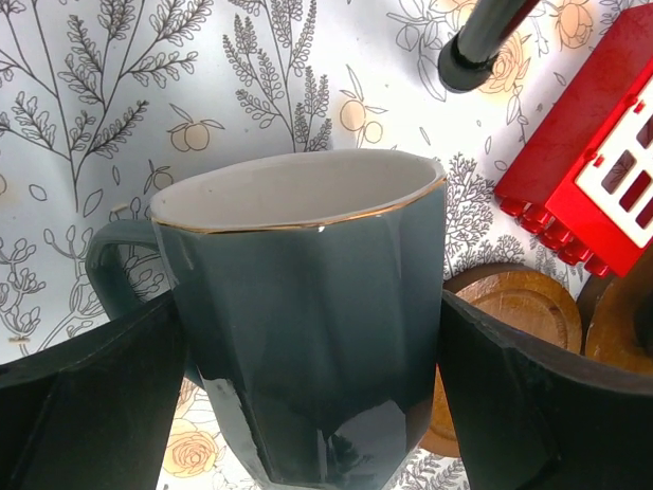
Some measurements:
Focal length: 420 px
camera-to-spot at pixel (365, 31) distance: 6.1 in
camera-to-spot at pixel (48, 267) distance: 5.8 in
camera-to-spot at pixel (450, 245) distance: 7.6 in
camera-to-spot at pixel (500, 453) distance: 2.9 in
camera-to-spot at pixel (229, 388) distance: 3.9 in
camera-to-spot at pixel (630, 122) distance: 6.4 in
distance from the spot at pixel (500, 453) to the spot at pixel (323, 15): 5.7 in
distance from camera to the spot at pixel (323, 15): 5.9 in
